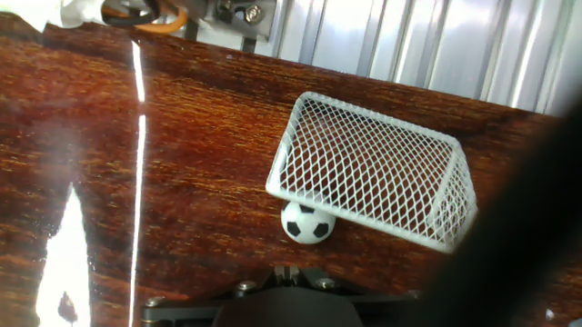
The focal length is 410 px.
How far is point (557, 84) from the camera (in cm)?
27.4
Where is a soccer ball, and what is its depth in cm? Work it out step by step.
Pixel: (307, 222)
Opposite edges: (281, 217), (330, 233)
Span in the image = √((330 − 281)² + (233 − 217)²) = 52 px
Real span ≈ 3.3 cm
Depth = focal length × real span ÷ span in the image = 410 × 3.3 ÷ 52 = 26.0 cm
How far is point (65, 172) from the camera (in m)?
0.29
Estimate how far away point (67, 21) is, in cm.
26.1
